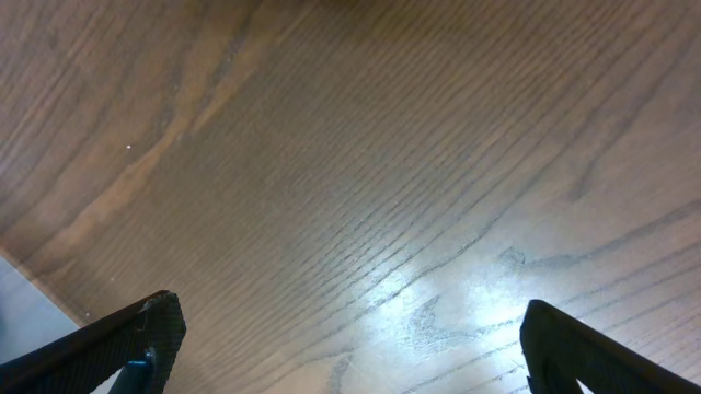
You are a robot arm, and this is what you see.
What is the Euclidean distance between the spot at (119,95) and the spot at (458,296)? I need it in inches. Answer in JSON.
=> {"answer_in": 9.8}
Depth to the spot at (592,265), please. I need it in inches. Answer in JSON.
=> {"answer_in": 8.4}
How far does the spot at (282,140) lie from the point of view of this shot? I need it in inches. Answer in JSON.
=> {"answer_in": 8.5}
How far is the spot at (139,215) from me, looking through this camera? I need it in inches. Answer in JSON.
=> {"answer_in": 9.5}
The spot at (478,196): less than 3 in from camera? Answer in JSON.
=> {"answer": false}
